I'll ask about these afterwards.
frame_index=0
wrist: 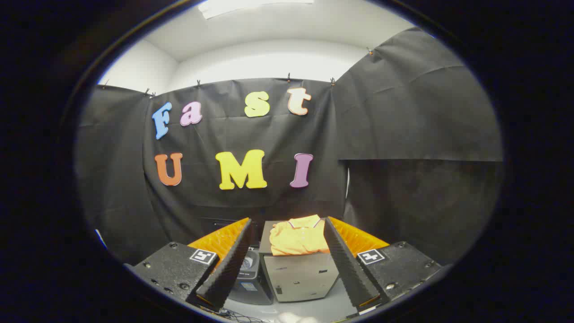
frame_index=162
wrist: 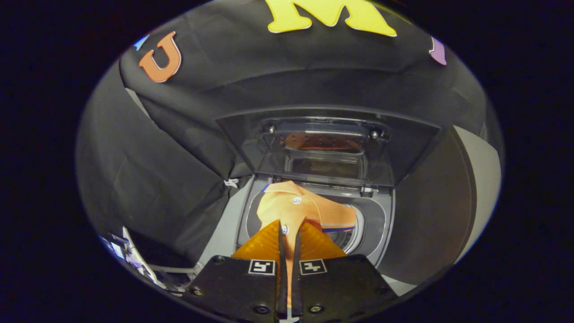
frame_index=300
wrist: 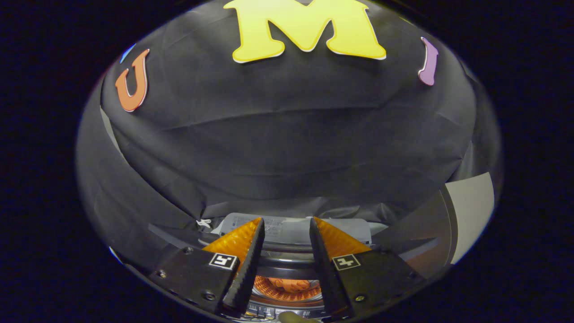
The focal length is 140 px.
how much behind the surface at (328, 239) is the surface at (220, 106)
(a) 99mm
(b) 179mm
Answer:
b
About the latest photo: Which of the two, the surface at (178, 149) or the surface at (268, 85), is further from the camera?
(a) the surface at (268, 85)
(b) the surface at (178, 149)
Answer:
b
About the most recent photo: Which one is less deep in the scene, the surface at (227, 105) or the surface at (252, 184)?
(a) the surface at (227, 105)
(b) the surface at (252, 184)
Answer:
a
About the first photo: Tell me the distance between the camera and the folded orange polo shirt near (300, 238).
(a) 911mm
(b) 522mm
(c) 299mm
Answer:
b
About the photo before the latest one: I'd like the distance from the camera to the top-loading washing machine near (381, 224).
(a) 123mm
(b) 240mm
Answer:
b
